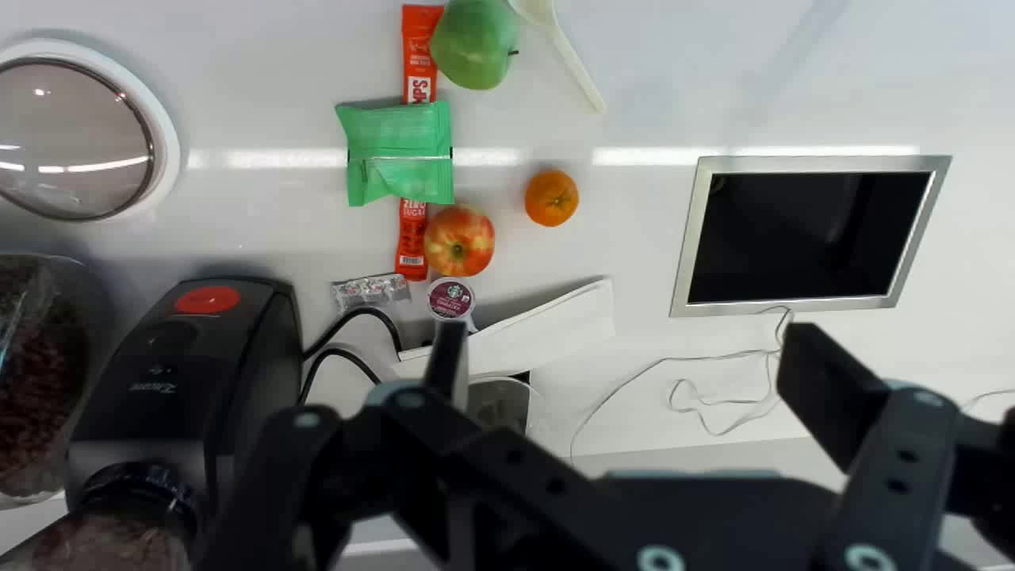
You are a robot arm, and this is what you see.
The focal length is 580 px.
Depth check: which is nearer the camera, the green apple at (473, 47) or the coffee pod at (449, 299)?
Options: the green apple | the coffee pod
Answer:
the green apple
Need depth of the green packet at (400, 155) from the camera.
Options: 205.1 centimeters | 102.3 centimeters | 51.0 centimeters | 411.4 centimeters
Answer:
51.0 centimeters
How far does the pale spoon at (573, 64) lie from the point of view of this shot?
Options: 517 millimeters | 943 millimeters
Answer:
517 millimeters
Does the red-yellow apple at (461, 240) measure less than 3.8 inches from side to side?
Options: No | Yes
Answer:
Yes
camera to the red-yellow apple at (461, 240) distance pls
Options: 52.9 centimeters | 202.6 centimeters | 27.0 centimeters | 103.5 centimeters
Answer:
52.9 centimeters
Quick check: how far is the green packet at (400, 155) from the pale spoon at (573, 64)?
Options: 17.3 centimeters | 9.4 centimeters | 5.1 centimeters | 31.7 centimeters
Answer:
17.3 centimeters
